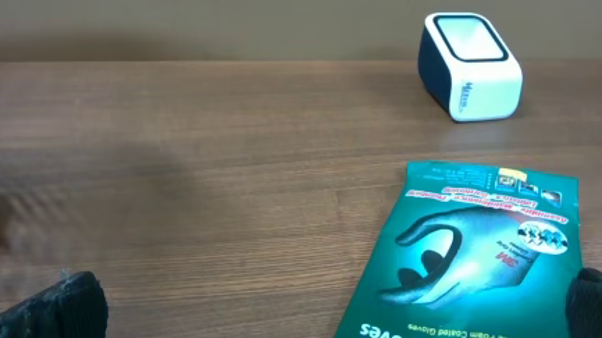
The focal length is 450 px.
### Looking at this photo, what's the depth of the packet near (453,320)? Give it in cm. Format: JSON
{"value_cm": 25.6}

### Do you know how wide the white barcode scanner is? Give it in cm. Format: JSON
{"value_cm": 11.4}

### how far is it the packet near (453,320) to the white barcode scanner near (469,67)
Give it in cm. Format: JSON
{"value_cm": 29.4}

